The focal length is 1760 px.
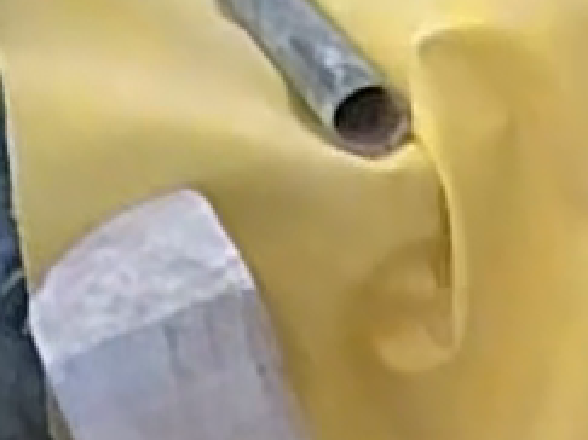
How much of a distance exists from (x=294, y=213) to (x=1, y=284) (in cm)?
9.4

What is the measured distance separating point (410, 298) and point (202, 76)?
101mm

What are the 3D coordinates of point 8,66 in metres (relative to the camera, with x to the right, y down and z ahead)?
(-0.087, -0.047, 0.538)

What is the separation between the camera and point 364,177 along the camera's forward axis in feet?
1.859

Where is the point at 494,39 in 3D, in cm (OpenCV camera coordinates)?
(6.6, -5.9, 58.1)

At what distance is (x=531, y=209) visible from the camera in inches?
23.37

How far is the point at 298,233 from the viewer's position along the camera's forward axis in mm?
563

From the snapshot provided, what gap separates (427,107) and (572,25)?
0.178ft

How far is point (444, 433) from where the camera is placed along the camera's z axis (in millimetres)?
614

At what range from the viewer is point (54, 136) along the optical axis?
53.3cm

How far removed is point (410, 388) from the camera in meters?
0.609

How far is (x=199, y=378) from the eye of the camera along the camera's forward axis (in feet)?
1.652

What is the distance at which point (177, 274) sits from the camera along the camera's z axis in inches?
19.97

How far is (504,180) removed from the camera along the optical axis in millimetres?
595

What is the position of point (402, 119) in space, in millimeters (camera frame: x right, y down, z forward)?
(37, -34, 592)
